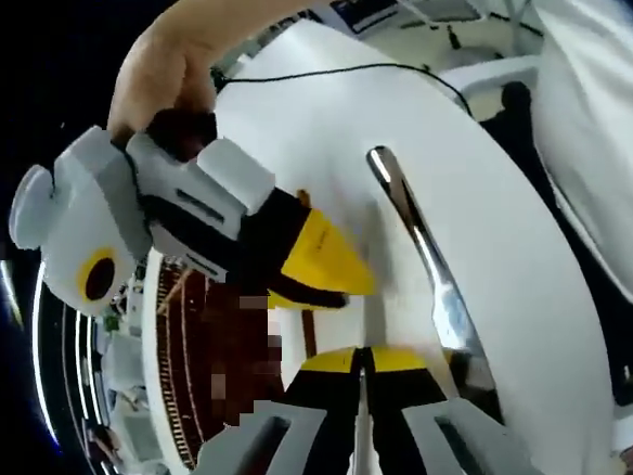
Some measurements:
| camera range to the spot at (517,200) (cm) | 8.5 |
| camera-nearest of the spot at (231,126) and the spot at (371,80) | spot at (371,80) |
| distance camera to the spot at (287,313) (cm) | 16.8 |
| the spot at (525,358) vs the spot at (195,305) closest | spot at (525,358) |
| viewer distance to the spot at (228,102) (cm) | 73.5 |
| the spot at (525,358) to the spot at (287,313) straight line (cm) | 15.8 |
